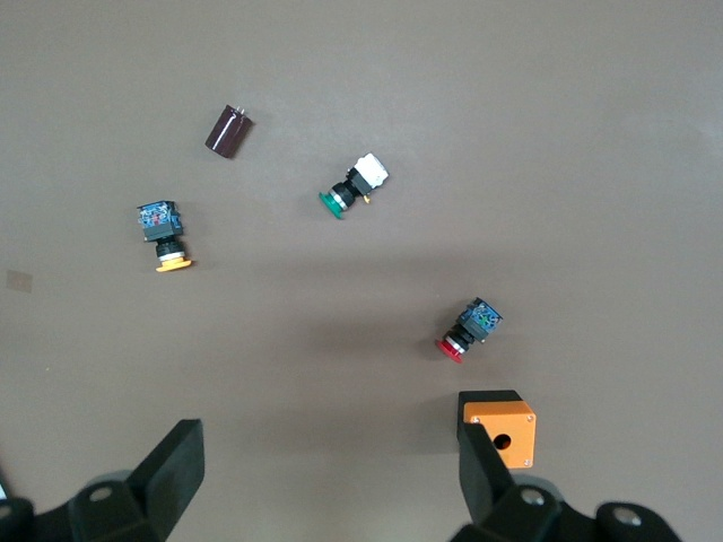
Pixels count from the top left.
Please report the distance between the lens and pixel [430, 474].
Answer: 59.0 centimeters
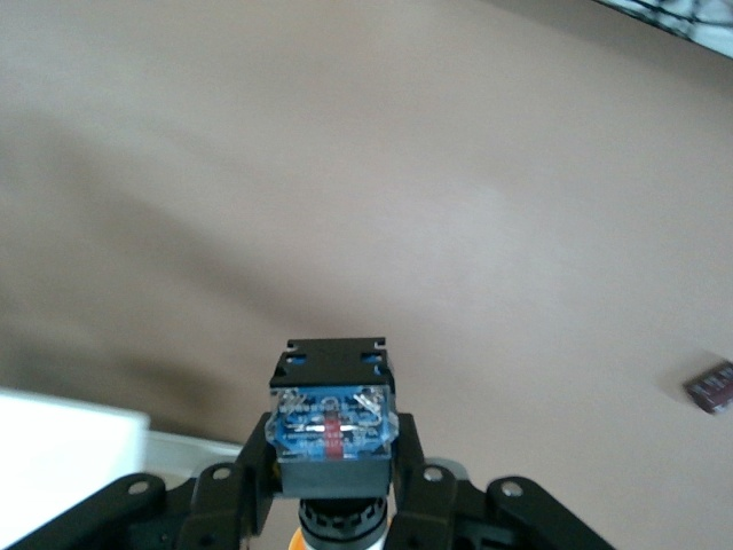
Please report the distance between the lens and pixel [32, 358].
Answer: 48.2 centimeters
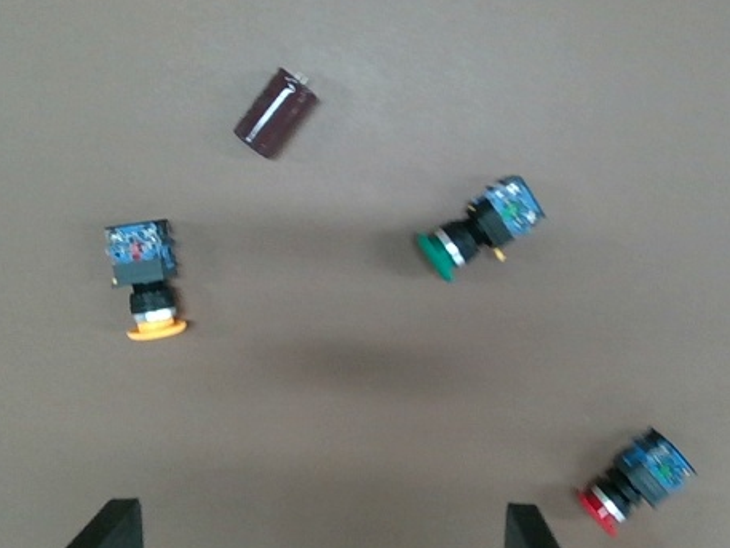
Please report the distance between the lens and pixel [294, 428].
Answer: 45.8 centimeters
